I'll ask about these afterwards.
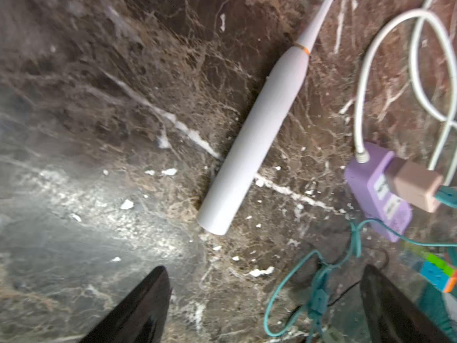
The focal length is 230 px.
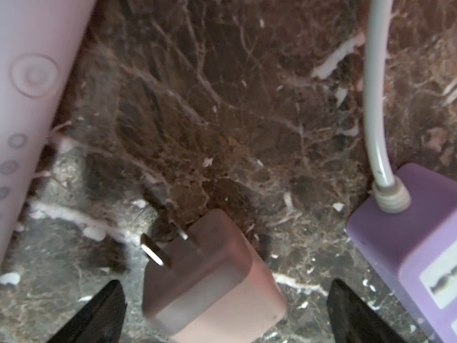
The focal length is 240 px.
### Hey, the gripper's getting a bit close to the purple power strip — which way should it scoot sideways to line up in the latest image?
Right

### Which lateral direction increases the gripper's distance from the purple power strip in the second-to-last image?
Left

